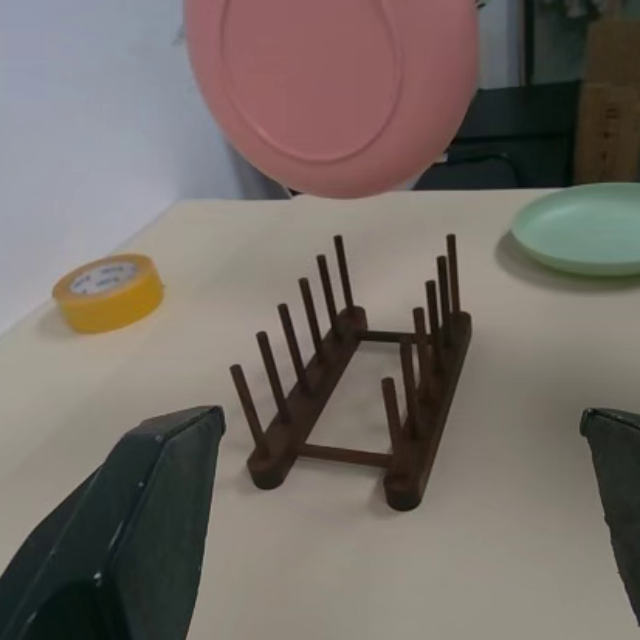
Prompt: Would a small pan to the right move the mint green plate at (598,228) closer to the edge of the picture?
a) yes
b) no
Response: b) no

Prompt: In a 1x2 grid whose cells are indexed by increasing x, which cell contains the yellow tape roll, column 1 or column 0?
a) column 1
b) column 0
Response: b) column 0

